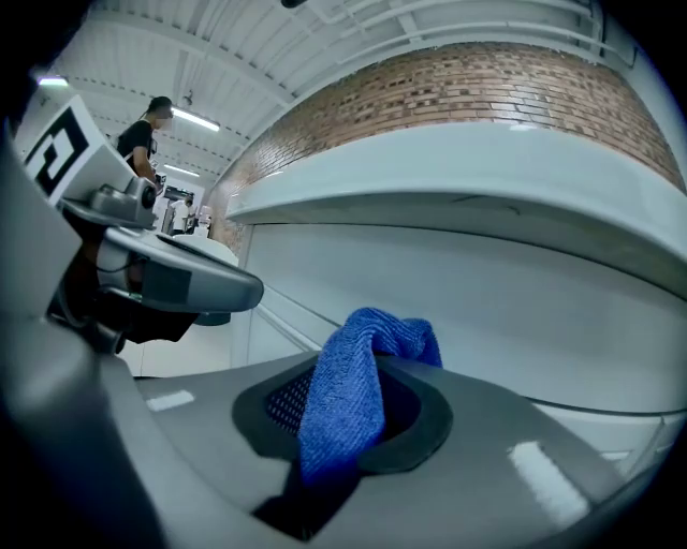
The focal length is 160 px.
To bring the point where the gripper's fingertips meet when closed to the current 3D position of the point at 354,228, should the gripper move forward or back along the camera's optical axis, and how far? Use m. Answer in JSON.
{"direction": "forward", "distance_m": 0.034}

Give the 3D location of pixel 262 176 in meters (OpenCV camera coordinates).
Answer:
(-0.913, -1.033, 1.496)

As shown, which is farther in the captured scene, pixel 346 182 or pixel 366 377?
pixel 346 182

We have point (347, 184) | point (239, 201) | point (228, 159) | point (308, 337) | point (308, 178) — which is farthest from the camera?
point (228, 159)

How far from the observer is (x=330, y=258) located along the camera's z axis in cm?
15.5

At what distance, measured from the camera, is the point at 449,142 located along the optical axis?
2.38 inches

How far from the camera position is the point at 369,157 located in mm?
88

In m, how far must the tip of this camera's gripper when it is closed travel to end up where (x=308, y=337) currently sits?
0.067

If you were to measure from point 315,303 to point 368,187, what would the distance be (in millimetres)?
119

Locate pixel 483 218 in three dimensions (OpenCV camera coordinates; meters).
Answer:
(0.074, -0.029, 0.069)

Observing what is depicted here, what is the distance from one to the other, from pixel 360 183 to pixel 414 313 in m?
0.091

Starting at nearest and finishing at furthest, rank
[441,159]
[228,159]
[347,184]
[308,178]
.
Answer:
[441,159], [347,184], [308,178], [228,159]

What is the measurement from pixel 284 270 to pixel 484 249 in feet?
0.655

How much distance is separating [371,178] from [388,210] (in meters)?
0.025

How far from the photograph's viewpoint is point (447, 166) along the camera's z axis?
0.061 meters

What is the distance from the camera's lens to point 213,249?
1.552m

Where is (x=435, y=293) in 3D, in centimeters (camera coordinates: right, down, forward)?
(5.8, 1.4, 9.8)

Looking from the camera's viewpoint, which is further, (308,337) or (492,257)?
(308,337)

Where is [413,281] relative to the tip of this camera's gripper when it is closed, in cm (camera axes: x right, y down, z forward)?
(5.4, -4.6, 0.1)

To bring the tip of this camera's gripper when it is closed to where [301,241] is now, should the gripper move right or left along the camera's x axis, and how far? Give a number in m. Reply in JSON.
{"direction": "left", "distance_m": 0.046}

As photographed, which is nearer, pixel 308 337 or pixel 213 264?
pixel 213 264

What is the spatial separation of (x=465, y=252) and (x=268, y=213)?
20.6 cm

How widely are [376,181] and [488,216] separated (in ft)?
0.209

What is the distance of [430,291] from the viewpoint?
0.328 ft

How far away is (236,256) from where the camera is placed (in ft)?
5.392

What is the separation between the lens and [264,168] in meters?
1.501

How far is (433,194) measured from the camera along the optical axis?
69 mm
